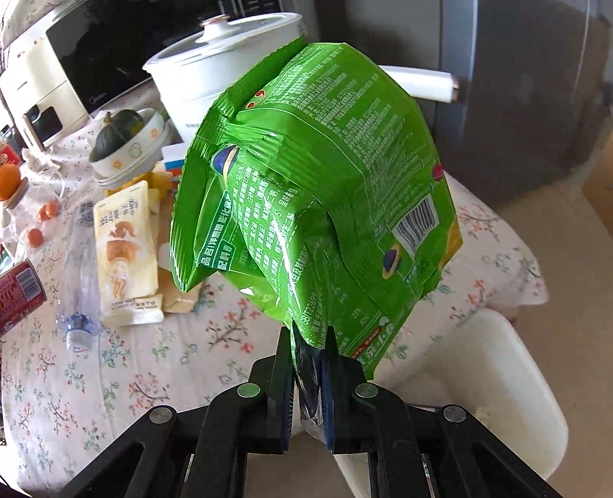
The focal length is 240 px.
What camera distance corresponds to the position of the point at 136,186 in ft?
0.822

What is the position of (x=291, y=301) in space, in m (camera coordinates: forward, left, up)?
(0.082, 0.005, -0.014)

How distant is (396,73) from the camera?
0.268 m

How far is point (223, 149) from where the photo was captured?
0.081 metres

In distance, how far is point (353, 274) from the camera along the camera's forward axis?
97 millimetres

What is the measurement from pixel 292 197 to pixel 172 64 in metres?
0.304

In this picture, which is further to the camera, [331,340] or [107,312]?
[107,312]

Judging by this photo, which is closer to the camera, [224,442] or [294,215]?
[224,442]

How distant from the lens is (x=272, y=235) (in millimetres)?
77

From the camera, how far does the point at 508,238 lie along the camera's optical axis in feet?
0.737

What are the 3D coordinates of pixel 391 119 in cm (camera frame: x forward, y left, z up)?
(9.0, -3.2, 5.2)

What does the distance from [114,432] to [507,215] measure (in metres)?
0.821

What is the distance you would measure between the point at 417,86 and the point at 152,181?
0.337 metres

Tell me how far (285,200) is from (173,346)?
0.220 metres

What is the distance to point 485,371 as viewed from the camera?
260mm

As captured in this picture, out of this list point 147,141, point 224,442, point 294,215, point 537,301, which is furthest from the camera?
point 147,141

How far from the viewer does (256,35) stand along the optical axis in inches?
8.81

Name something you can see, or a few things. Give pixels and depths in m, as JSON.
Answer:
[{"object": "white chair", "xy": [479, 383], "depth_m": 0.258}, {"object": "crumpled green snack bag", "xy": [318, 184], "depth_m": 0.077}]
